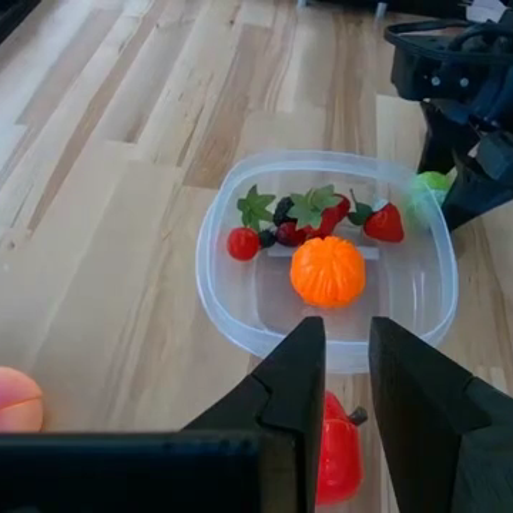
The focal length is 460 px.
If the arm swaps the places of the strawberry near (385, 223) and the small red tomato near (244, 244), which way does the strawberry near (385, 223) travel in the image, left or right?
left
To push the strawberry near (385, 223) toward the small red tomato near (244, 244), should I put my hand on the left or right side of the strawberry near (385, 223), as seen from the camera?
right
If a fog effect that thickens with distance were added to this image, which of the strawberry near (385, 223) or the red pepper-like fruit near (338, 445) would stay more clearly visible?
the red pepper-like fruit
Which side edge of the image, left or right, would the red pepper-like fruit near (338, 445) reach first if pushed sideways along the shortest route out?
right
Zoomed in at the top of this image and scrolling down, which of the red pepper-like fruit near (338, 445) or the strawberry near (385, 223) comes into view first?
the strawberry
